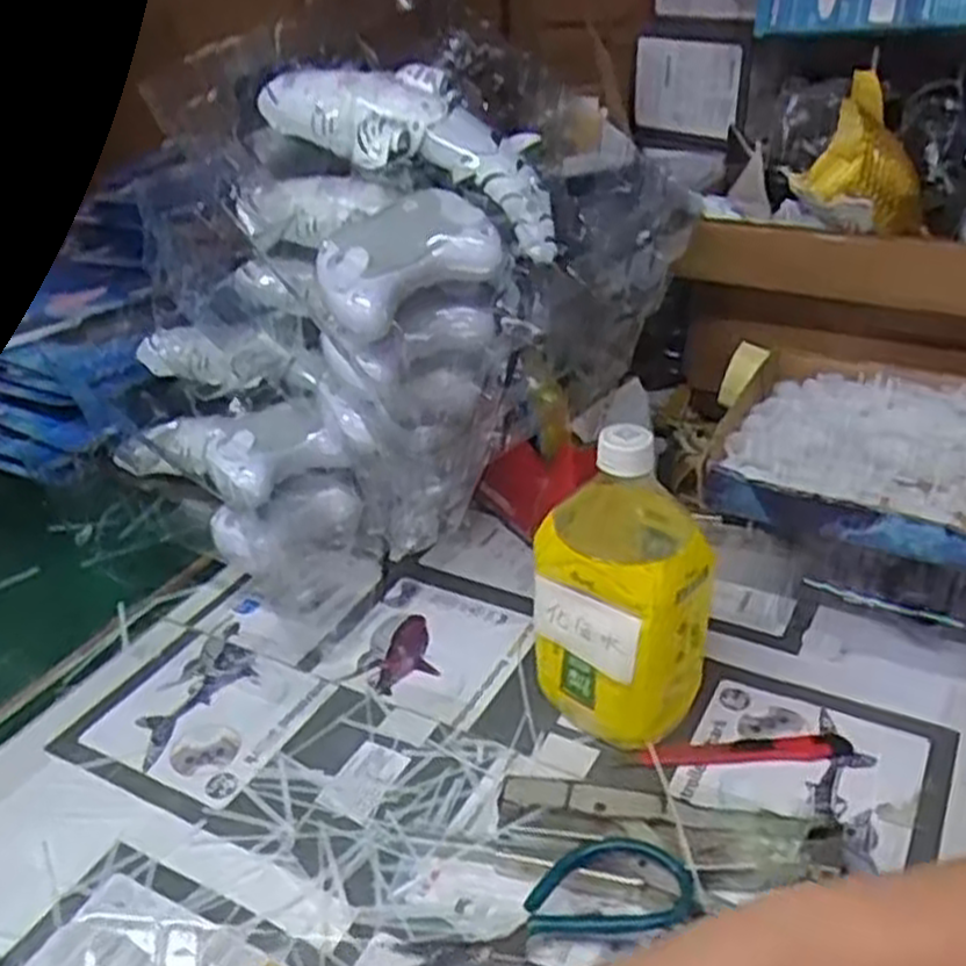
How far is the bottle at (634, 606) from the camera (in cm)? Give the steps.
Edge pixels: (624, 422), (624, 748)
Real size ≈ 19.4 cm
Size in the image = 748 - 422 = 326 px
Focal length ≈ 930 px
Distance = focal length × real size / size in the image = 930 × 19.4 / 326 = 55.3 cm
